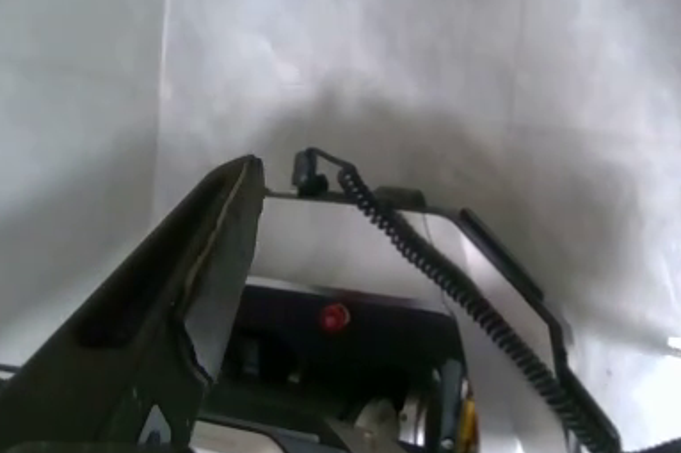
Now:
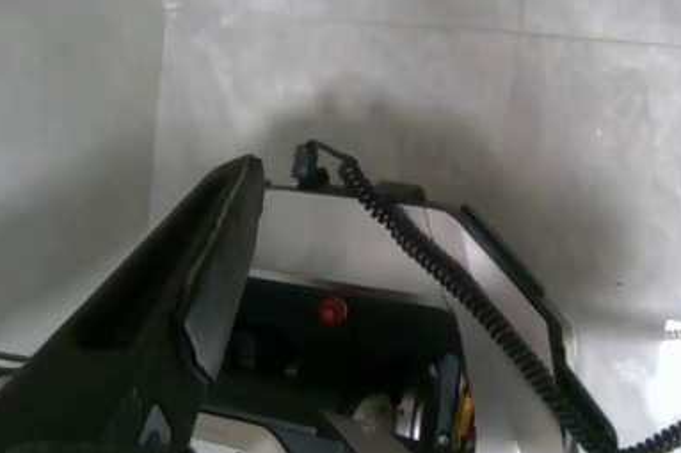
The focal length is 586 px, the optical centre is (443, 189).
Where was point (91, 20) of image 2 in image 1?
[77, 117]
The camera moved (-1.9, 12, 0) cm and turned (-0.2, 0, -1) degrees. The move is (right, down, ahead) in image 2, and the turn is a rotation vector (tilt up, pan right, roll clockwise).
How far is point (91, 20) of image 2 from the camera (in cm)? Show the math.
Same point in image 1: (77, 117)
Lens distortion: small
Corrected for the turn = (77, 117) rotated by (0.2, 0, 1) degrees = (78, 109)
Shift in y = 109 − 20 = 89 px
Pixels from centre = 109 − 189 = -80 px
Depth = (focal length × move down − pixels from centre × move ahead) / shift = (586 × 12 − (-80) × 0) / 89 = (7032 − 0) / 89 = 7032 / 89 = 79.0 cm
